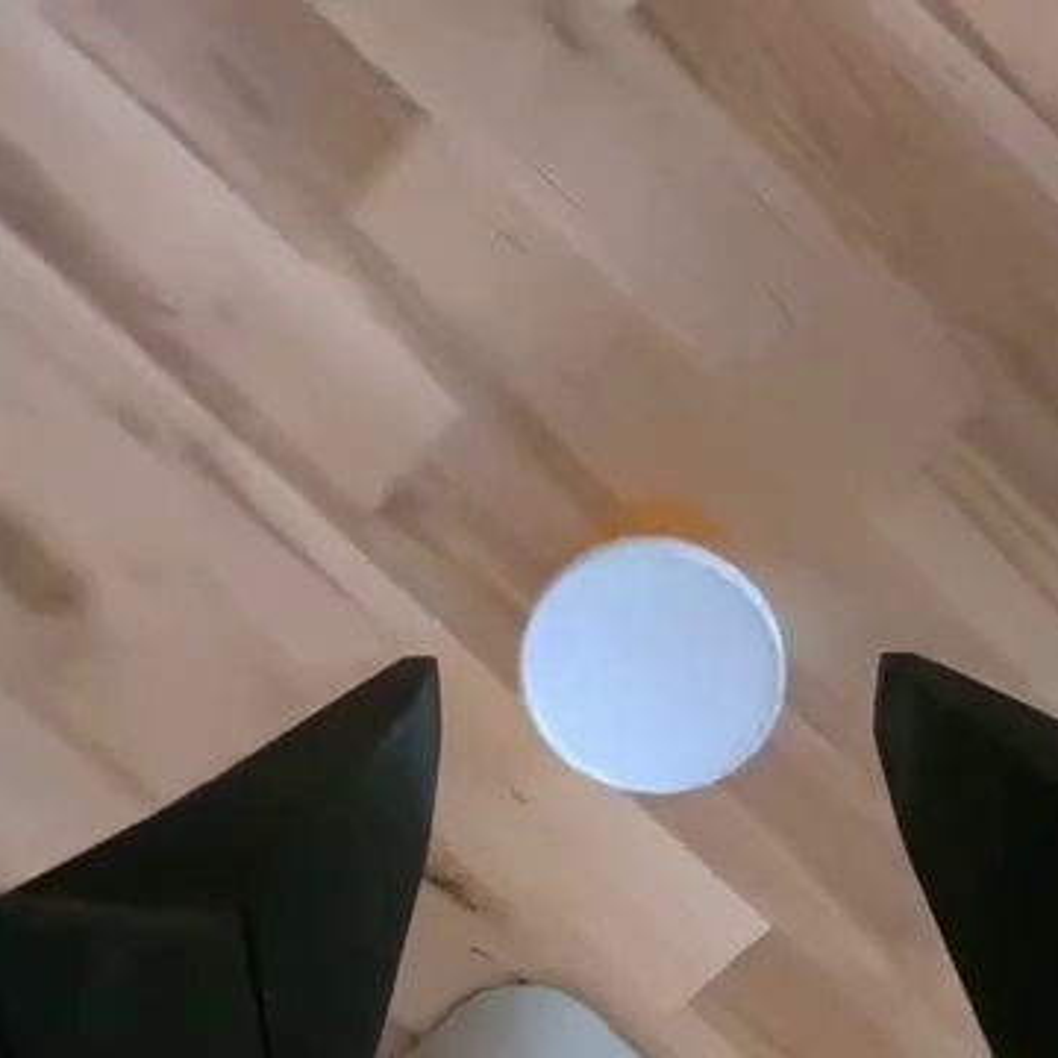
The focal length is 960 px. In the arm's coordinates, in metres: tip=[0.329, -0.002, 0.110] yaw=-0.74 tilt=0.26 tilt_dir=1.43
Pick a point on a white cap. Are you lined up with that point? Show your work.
White cap: pixel (650, 636)
Going straight down, the gripper lands at: (686, 607)
Error right in the picture: about -0.005 m
Error up in the picture: about -0.005 m
Picture right, in the arm's axes = (cos(yaw), sin(yaw)) = (cos(-0.74), sin(-0.74)) = (0.738, -0.674)
Picture up, in the arm's axes = (-sin(yaw), cos(yaw)) = (0.674, 0.738)
Move = error right * picture right + error up * picture up = -0.005 * (0.738, -0.674) + (-0.005) * (0.674, 0.738) = (-0.007, 0.000) m
Goal = tip + move = (0.329, -0.002) + (-0.007, 0.000) = (0.322, -0.002) m
Distance to move = sqrt((-0.007)^2 + 0.000^2) = 0.007 m
Lined up (within 0.02 m)? 0.007 < 0.02, so yes
